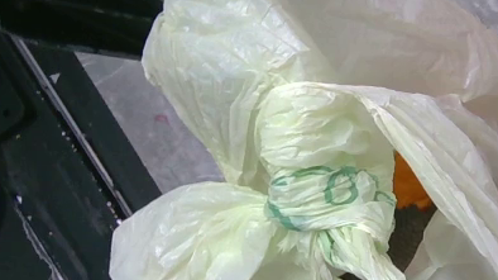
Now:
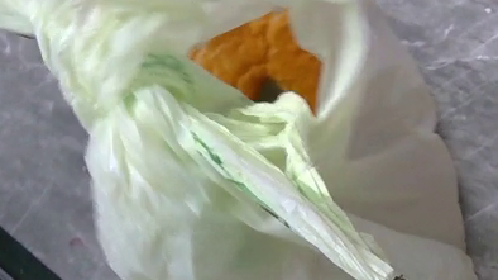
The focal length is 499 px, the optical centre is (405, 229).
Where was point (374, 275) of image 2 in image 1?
moved
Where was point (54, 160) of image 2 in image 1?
hidden
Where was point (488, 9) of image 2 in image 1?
out of view
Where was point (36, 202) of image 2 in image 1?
[131, 62]
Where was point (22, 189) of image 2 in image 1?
hidden
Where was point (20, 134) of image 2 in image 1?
out of view
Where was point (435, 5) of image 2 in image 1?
out of view
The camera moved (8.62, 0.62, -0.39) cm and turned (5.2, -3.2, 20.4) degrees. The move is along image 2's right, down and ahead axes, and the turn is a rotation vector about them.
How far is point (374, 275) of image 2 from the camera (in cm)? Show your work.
Same point in image 1: it moved, so can't triangulate
Depth ~ 13.1 cm
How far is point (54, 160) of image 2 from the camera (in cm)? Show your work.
Same point in image 1: hidden, so can't triangulate
Depth ~ 39.9 cm
